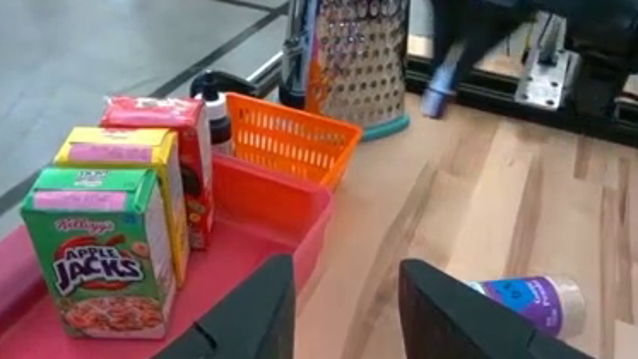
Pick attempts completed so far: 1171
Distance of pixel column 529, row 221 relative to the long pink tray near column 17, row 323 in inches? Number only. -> 17.3
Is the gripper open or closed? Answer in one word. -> Open
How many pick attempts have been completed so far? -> 1171 pick attempts
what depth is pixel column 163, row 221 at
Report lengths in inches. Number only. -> 14.4
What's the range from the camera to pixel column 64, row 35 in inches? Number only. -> 109.8
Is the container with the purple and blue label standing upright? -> No, it's on its side.
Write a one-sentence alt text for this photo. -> Small cereal boxes stand in a pinkish-red bin beside an orange basket on a wooden table, seen past dark gripper fingers.
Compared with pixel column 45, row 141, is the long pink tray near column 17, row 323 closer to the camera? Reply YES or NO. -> YES.
